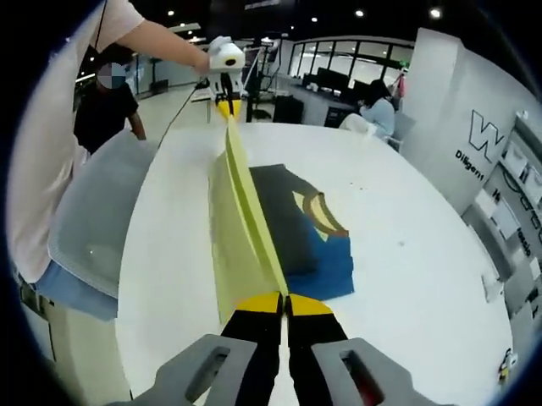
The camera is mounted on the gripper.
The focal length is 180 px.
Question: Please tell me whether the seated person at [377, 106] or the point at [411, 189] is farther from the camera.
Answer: the seated person at [377, 106]

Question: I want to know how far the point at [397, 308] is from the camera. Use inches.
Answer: about 9.8 inches

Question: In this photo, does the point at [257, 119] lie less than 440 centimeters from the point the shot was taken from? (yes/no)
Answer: yes

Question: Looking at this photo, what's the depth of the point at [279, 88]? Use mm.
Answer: about 4518 millimeters

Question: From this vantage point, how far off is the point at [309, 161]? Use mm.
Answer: about 545 millimeters

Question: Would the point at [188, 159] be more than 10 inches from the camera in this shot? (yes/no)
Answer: yes

